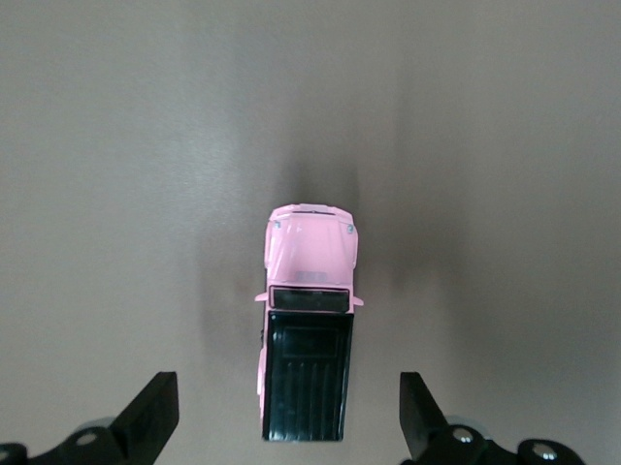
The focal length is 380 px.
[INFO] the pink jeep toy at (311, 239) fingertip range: 7 centimetres
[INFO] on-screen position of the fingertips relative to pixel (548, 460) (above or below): above
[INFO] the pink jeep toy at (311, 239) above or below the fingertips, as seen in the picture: above
